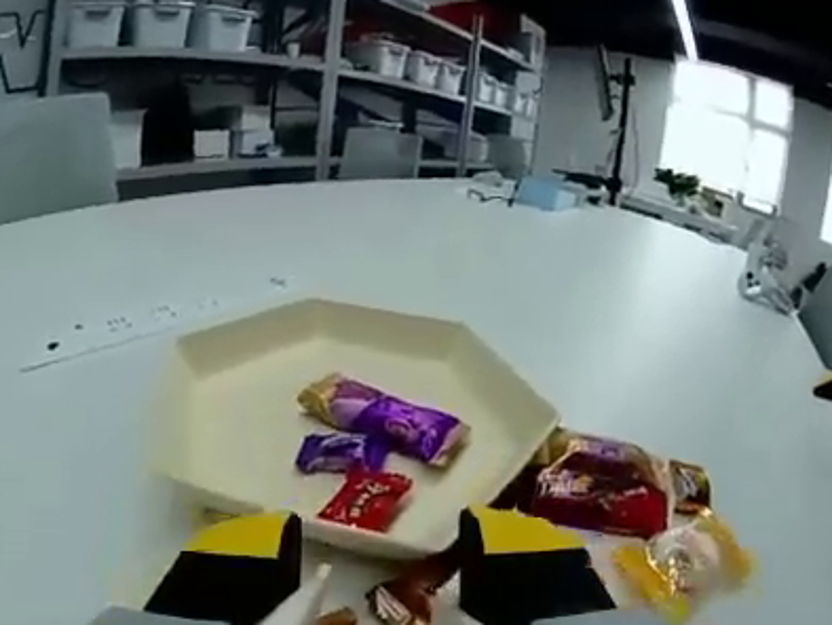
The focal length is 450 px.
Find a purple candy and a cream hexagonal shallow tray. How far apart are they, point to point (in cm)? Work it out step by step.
Purple candy: at (326, 452), depth ≈ 20.6 cm
Cream hexagonal shallow tray: at (231, 425), depth ≈ 22.4 cm
Difference in the image plane ≈ 5.4 cm
Depth difference = 22.4 − 20.6 = 1.8 cm
Total distance = √(difference in the image plane² + depth difference²) = √(5.4² + 1.8²) = 5.7 cm
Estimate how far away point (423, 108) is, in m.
3.520
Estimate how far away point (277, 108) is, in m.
2.632
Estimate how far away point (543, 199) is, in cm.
114.7
